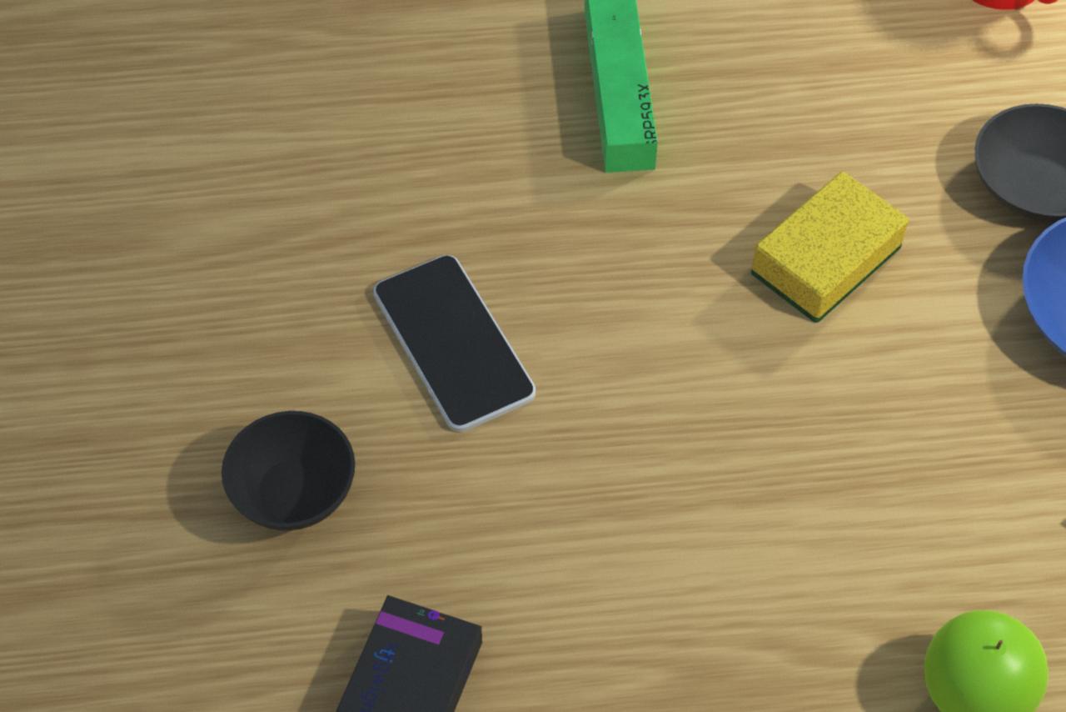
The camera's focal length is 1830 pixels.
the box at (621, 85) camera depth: 5.1 feet
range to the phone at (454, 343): 4.7 feet
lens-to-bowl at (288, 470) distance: 4.5 feet
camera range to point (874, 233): 4.8 feet
